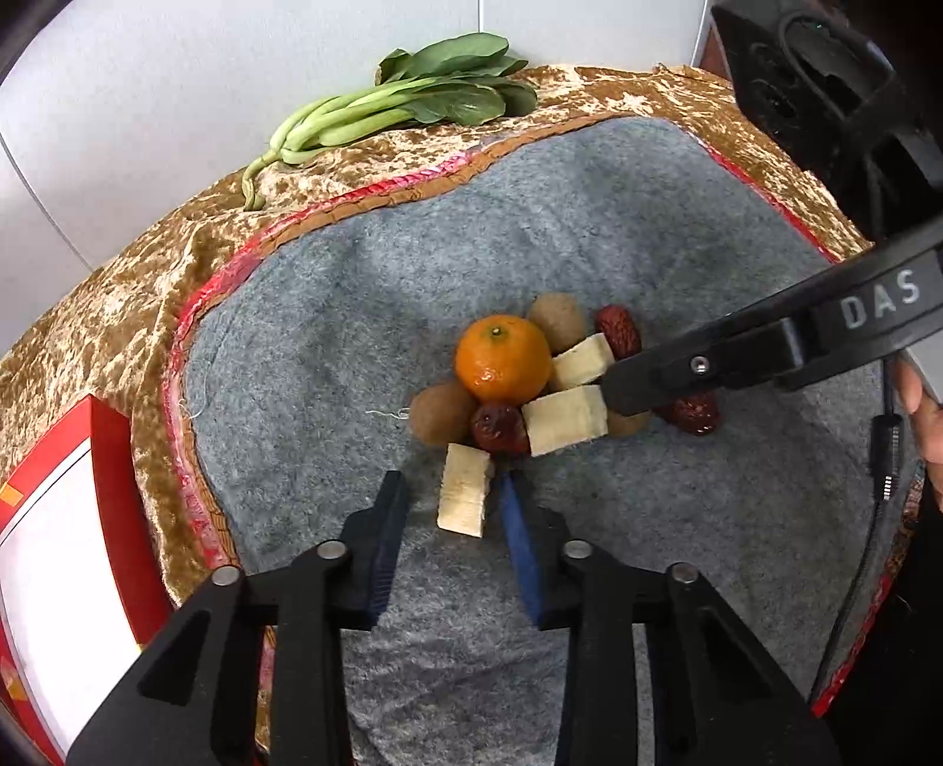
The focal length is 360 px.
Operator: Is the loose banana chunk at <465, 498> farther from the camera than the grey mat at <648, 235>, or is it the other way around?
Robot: the grey mat
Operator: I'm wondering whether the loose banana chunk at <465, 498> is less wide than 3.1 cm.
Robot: yes
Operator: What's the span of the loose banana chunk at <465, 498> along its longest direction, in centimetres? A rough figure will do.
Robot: about 3 cm
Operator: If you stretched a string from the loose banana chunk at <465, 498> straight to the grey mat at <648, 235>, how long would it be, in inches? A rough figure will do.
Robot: about 6 in
